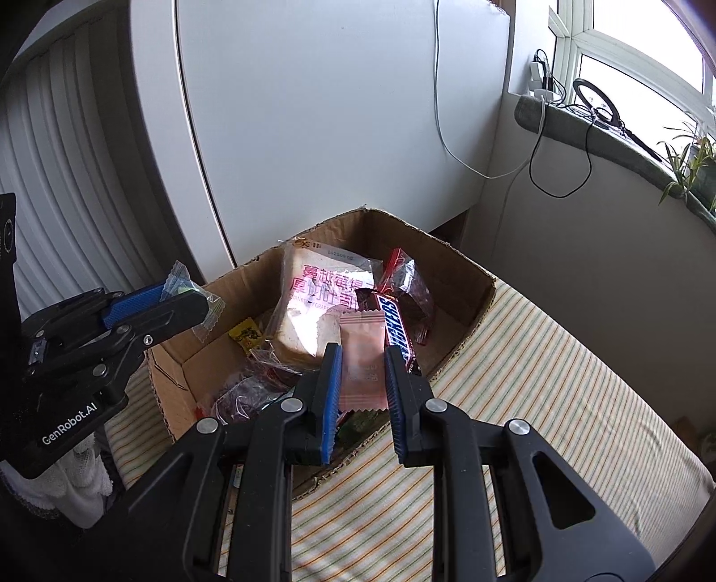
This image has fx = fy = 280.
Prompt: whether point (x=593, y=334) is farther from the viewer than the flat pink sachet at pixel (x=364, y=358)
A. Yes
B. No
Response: A

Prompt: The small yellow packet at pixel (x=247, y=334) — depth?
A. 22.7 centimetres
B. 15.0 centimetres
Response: A

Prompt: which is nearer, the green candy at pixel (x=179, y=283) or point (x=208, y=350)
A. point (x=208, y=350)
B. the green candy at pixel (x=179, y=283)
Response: B

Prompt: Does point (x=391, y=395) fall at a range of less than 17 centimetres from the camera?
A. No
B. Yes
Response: B

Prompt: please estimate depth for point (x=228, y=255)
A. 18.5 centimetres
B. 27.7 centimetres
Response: B

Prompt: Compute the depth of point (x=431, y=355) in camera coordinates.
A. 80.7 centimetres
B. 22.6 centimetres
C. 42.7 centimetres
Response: B

